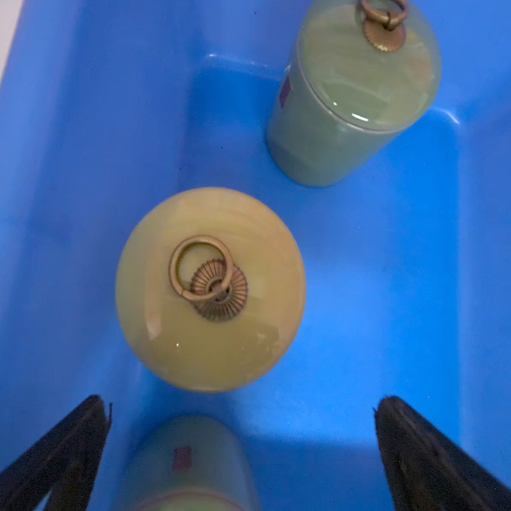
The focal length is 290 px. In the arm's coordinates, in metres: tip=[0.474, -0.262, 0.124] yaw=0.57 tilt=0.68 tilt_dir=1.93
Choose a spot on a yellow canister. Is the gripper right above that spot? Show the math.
Yellow canister: pixel (211, 288)
Going straight down, the gripper lands at: (233, 397)
Gap right in the picture ≈ -0.011 m
Gap up in the picture ≈ 0.039 m
Picture right, in the arm's axes = (cos(yaw), sin(yaw)) = (cos(0.57), sin(0.57)) = (0.842, 0.540)
Picture up, in the arm's axes = (-sin(yaw), cos(yaw)) = (-0.540, 0.842)
Move = gap right * picture right + gap up * picture up = -0.011 * (0.842, 0.540) + 0.039 * (-0.540, 0.842) = (-0.030, 0.027) m
Target = tip + move = (0.474, -0.262) + (-0.030, 0.027) = (0.444, -0.235) m
Length of the move = sqrt((-0.030)^2 + 0.027^2) = 0.040 m
Lined up (within 0.02 m)? 0.040 >= 0.02, so no
